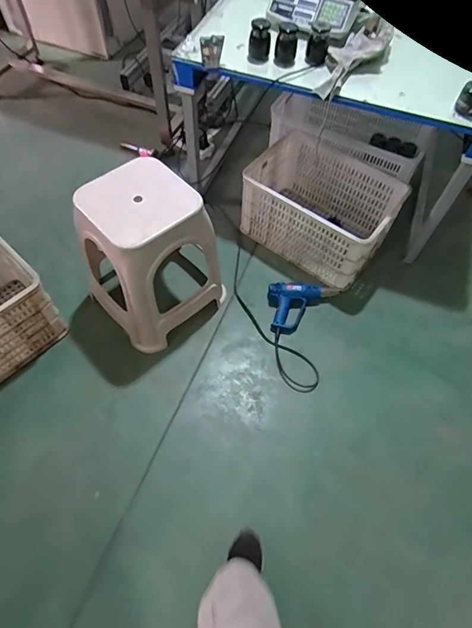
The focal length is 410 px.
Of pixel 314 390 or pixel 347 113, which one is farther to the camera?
pixel 347 113

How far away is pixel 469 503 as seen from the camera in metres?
1.16

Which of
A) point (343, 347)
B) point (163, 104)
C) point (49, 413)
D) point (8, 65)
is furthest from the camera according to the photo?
point (8, 65)

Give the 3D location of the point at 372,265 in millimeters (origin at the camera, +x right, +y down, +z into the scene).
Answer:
(551, -198, 1668)

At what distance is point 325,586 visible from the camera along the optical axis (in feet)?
3.71

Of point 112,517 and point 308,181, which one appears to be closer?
point 112,517

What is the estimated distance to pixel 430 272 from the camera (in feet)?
5.29

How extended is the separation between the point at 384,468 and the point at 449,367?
1.289ft

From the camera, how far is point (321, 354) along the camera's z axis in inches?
56.51

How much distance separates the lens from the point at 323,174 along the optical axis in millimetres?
1715

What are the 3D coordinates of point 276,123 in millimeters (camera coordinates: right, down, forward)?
(169, -789, 1711)

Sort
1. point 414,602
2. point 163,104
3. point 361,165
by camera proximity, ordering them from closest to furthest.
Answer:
point 414,602 → point 361,165 → point 163,104

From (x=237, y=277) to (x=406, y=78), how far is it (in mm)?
849

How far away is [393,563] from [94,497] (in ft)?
2.83

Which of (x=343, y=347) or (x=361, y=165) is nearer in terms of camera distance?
(x=343, y=347)

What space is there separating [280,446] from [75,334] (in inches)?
31.97

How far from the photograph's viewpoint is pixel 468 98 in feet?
3.78

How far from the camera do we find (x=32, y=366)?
1.37m

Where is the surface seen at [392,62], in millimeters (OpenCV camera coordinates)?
(503, -812, 1331)

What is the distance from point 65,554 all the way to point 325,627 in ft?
2.38

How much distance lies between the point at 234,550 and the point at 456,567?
0.59m

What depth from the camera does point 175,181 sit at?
1.18 meters

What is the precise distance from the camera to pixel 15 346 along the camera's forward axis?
1.31 meters
